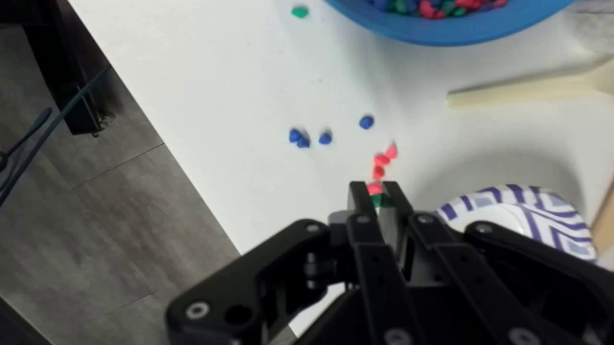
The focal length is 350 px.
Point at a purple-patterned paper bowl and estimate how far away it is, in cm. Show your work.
Location: (551, 220)
Endpoints: (454, 198), (589, 229)
Size in pixels = √((589 - 454)² + (229 - 198)²) = 139 px
Real size ≈ 8.9 cm
Depth = focal length · real size / size in pixels = 350 · 8.9 / 139 = 22.4 cm
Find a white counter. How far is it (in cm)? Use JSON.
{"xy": [230, 105], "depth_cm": 21.7}
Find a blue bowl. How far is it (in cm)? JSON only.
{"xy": [445, 37], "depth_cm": 15.1}
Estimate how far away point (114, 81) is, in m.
1.03
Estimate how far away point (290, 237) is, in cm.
11.7
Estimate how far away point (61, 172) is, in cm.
113.2
